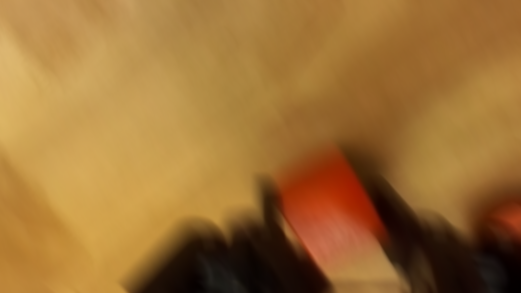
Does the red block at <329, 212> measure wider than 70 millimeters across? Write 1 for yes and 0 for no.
0
